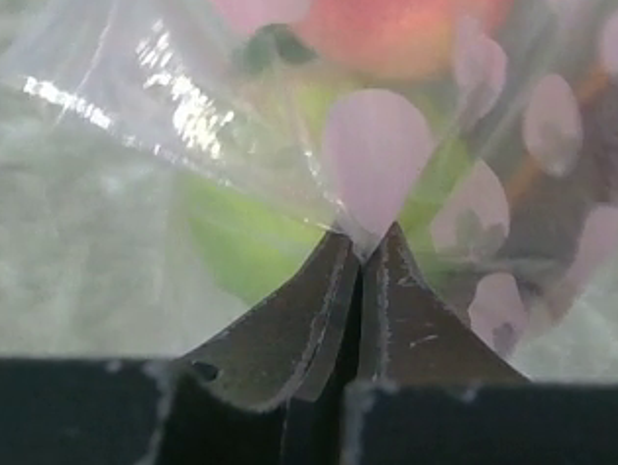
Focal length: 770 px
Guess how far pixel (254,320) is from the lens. 9.6 centimetres
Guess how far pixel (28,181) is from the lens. 36.6 centimetres
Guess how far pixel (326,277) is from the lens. 11.1 centimetres
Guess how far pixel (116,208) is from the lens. 36.2 centimetres
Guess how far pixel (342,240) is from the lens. 12.8 centimetres
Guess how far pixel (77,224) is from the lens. 36.7 centimetres
